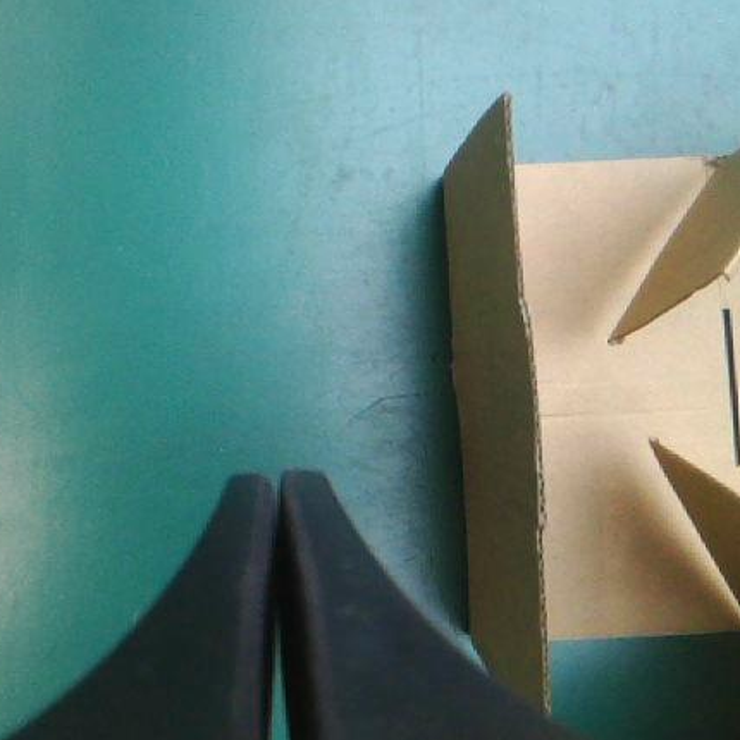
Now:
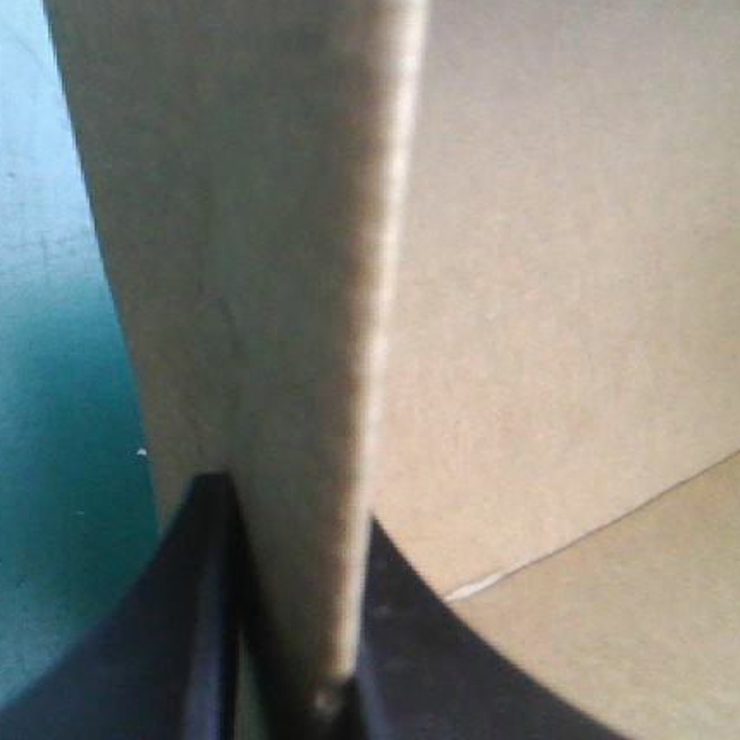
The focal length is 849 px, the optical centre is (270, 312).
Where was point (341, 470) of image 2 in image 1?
moved
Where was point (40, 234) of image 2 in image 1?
[538, 66]
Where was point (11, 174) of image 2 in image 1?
[522, 10]
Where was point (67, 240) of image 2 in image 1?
[562, 75]
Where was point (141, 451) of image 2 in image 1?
hidden
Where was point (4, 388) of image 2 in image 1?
hidden
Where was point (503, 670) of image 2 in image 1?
on the gripper
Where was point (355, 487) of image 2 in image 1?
moved
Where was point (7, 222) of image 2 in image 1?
[512, 53]
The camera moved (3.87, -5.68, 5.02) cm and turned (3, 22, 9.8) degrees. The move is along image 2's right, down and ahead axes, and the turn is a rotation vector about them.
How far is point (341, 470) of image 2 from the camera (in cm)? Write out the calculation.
Same point in image 1: it moved, so can't triangulate
Estimated depth ≈ 7.8 cm
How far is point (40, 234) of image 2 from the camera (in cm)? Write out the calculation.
Same point in image 1: (538, 66)
Lens distortion: small
Corrected for the turn = (538, 66) rotated by (-3, -22, -9.8) degrees = (164, 109)
Parallax in y = 109 - 234 = -125 px
Pixels from centre = 109 - 312 = -203 px
Depth = (focal length · move down - pixels from centre · move ahead) / parallax = (849 · (-5.68) - (-203) · 5.02) / (-125) = (-4822.32 - (-1019.06)) / (-125) = -3803.26 / (-125) = 30.4 cm
